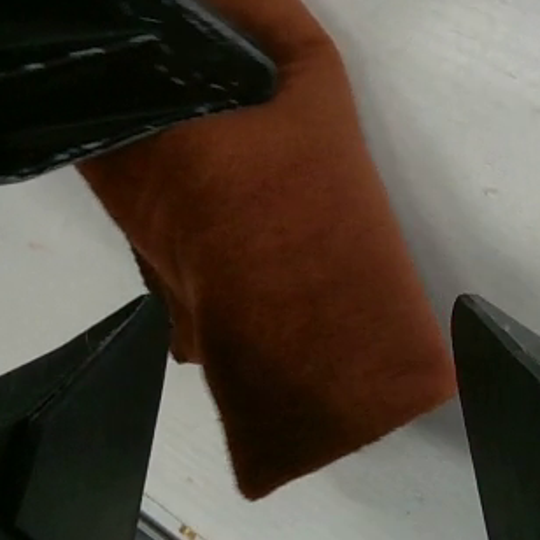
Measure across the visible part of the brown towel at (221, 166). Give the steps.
True size ≈ 7.2 cm
Edge pixels: (115, 220), (353, 101)
Apparent size = √((353 - 115)² + (220 - 101)²) = 266 px
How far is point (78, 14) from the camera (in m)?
0.145
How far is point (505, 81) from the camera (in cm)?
19.3
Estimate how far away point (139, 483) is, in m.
0.126
